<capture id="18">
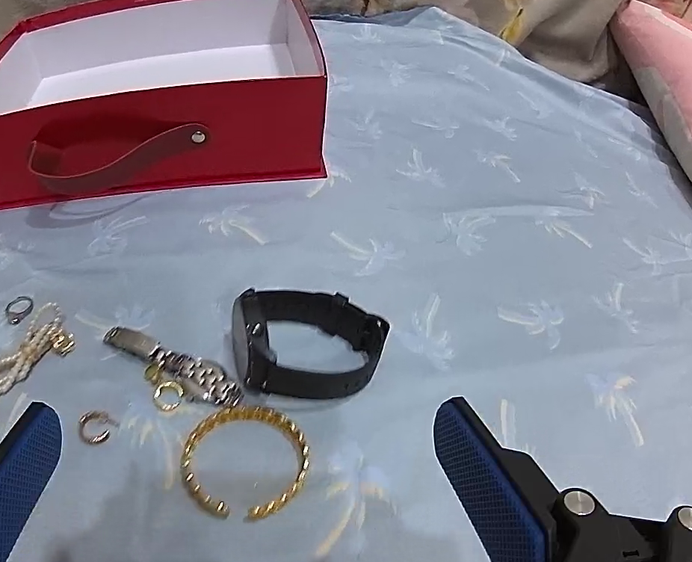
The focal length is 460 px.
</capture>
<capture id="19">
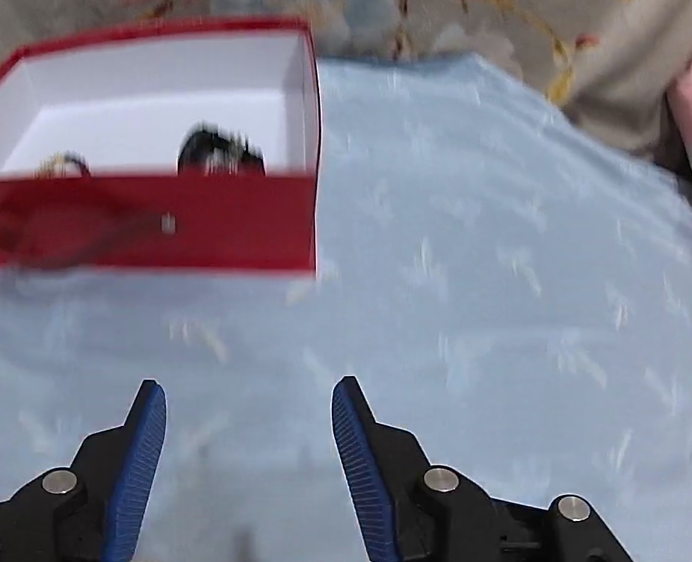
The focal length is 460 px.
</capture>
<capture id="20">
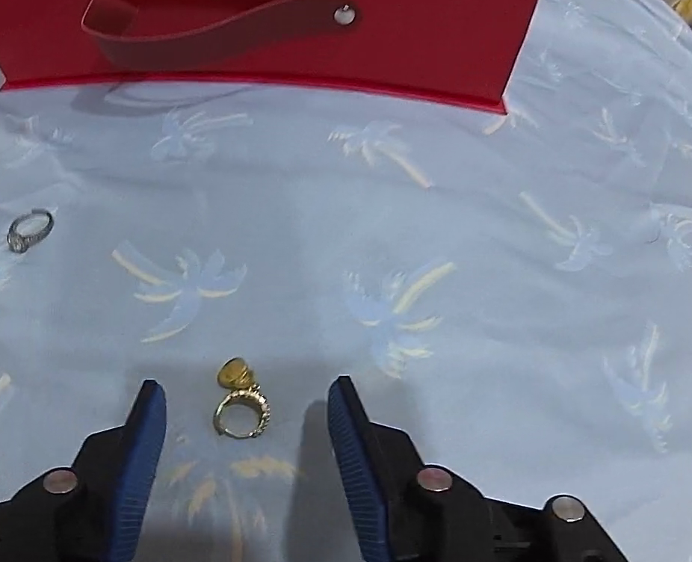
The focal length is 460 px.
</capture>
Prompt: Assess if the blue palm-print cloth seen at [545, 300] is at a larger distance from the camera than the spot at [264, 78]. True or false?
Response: false

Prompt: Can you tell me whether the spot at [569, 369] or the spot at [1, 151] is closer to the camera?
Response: spot at [569, 369]

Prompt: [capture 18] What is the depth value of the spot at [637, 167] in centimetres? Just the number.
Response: 46.5

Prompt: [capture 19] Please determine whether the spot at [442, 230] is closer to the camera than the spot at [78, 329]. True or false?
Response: false

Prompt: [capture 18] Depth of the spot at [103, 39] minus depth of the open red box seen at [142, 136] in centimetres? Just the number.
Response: 13.1

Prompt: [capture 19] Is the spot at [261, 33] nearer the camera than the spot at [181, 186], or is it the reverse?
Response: spot at [181, 186]

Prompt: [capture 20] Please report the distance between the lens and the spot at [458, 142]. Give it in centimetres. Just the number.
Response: 22.4

